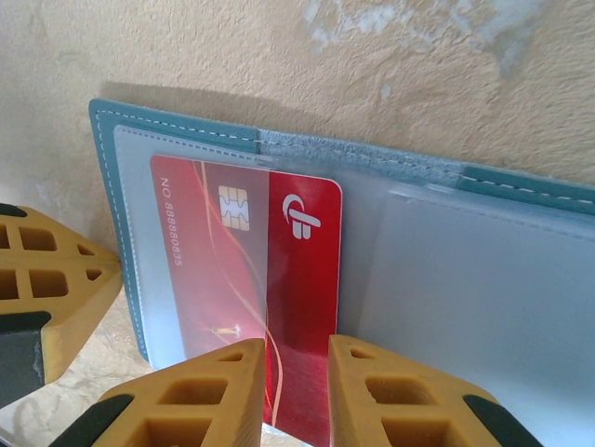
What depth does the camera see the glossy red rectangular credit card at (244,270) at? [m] 0.100
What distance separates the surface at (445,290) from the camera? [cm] 8.0
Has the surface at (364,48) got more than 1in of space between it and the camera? yep
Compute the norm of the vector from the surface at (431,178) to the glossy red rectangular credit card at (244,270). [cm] 5.4
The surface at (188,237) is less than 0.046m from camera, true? nope
